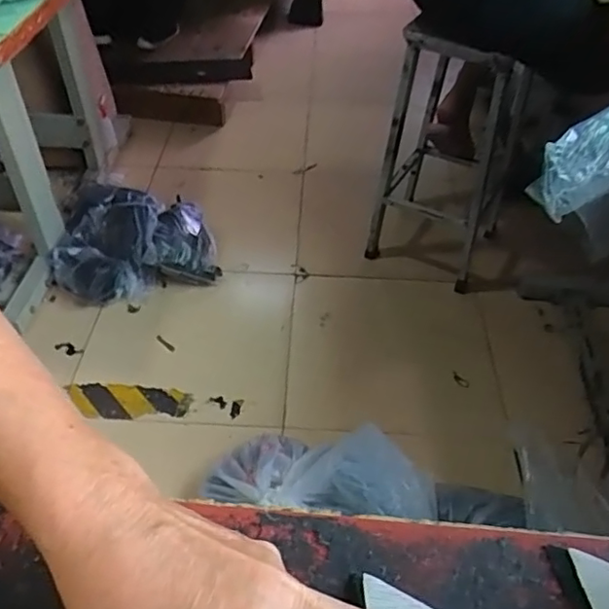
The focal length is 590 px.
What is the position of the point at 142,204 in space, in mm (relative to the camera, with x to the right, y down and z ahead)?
(-434, -267, 1578)

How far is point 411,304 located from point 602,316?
0.479 metres

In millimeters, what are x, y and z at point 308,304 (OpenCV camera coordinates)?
(11, -1, 1527)

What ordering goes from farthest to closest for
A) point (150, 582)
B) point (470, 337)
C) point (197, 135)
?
point (197, 135)
point (470, 337)
point (150, 582)

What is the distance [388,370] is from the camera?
1.385m

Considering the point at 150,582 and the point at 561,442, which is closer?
the point at 150,582

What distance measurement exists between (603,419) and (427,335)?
0.427 meters

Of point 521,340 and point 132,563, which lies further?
point 521,340

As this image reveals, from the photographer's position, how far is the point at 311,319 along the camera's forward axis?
1.495 m

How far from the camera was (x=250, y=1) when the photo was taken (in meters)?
2.567

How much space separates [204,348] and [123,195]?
531 millimetres

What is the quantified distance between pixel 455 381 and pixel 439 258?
1.488ft

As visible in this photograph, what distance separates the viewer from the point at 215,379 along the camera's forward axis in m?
1.357

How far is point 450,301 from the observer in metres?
1.558

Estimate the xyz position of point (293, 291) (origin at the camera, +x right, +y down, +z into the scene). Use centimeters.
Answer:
(-3.0, -3.5, 155.9)

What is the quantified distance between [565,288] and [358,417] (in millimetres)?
720

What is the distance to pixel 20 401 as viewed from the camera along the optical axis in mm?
240

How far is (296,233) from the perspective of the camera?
5.923 ft

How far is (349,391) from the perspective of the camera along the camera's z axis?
1339 mm

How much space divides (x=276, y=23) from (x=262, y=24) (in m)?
0.068

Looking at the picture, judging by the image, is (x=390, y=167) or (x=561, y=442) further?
(x=390, y=167)

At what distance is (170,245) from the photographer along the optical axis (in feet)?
4.894

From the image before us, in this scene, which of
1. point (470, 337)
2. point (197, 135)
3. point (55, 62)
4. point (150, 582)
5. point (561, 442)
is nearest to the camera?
point (150, 582)
